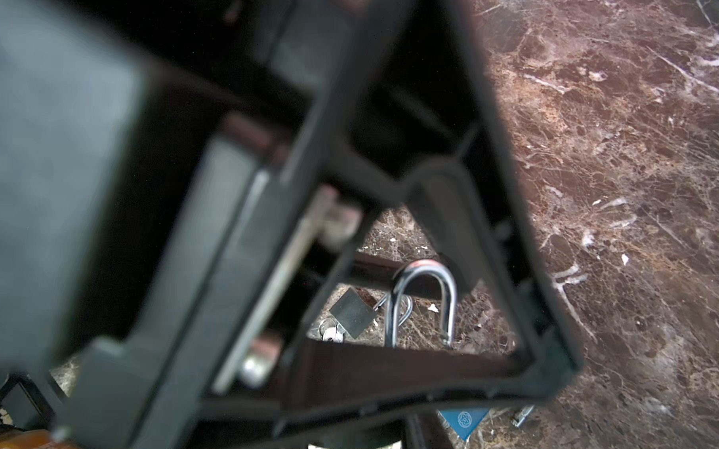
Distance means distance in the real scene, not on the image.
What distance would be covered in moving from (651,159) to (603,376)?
0.189m

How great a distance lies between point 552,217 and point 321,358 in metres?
0.267

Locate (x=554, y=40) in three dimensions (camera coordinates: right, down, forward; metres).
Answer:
(0.210, -0.185, 0.303)

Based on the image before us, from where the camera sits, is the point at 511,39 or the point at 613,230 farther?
the point at 511,39

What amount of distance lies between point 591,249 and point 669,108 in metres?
0.160

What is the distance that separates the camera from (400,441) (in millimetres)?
61

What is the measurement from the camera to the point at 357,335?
0.705ft

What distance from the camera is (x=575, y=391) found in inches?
7.95

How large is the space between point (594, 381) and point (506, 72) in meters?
0.280

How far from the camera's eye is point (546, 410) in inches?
7.82

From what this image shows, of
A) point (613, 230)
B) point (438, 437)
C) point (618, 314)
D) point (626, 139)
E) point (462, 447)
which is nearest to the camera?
point (438, 437)

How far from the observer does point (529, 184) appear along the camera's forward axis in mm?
254

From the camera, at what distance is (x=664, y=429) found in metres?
0.191

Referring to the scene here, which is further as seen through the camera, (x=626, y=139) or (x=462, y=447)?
(x=626, y=139)

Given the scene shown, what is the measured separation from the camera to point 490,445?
194mm

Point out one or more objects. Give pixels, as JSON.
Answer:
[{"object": "silver shackle", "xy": [449, 298]}]

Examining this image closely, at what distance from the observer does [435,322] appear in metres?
0.223

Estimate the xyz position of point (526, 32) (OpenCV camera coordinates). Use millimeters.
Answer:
(183, -197, 309)
